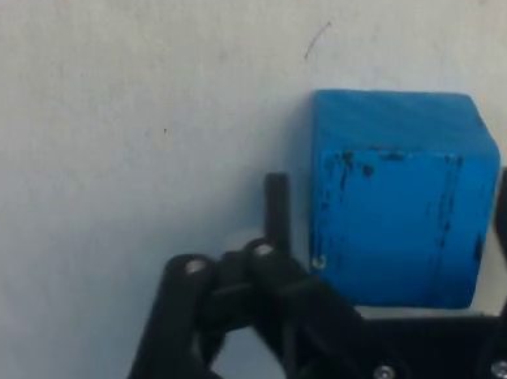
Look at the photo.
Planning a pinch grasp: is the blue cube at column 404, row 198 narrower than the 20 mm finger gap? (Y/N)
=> N
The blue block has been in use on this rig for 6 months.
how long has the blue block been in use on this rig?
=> 6 months
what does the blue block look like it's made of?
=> painted wood, by the look of it
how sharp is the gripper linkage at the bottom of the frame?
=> soft, a bit blurry
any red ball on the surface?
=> no
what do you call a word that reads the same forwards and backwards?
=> It's called a palindrome.
